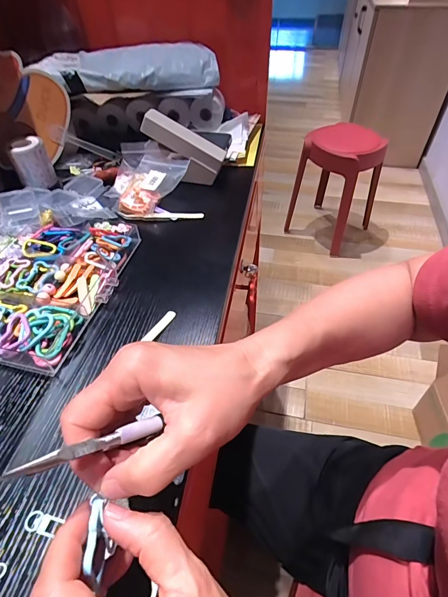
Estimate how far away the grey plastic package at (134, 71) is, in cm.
58.2
